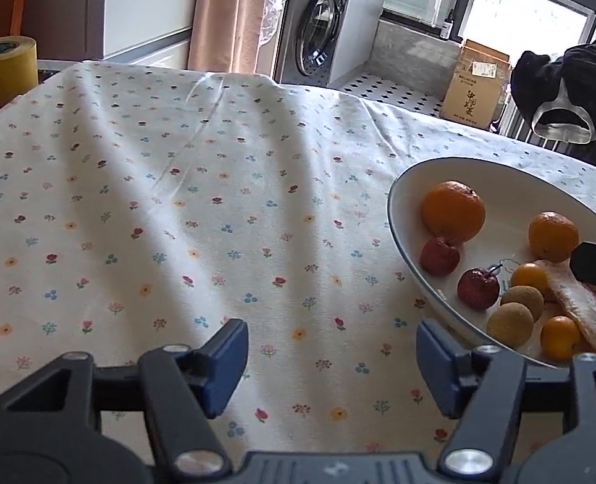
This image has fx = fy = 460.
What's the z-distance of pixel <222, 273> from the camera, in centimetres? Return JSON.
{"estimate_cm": 26.4}
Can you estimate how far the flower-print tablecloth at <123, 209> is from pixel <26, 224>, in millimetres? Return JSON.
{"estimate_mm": 68}
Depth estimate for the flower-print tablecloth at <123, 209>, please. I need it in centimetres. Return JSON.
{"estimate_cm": 27.1}
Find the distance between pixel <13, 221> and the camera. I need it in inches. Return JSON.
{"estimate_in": 10.1}
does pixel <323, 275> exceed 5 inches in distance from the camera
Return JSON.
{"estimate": true}
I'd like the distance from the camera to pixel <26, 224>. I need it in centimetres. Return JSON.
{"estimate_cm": 25.7}
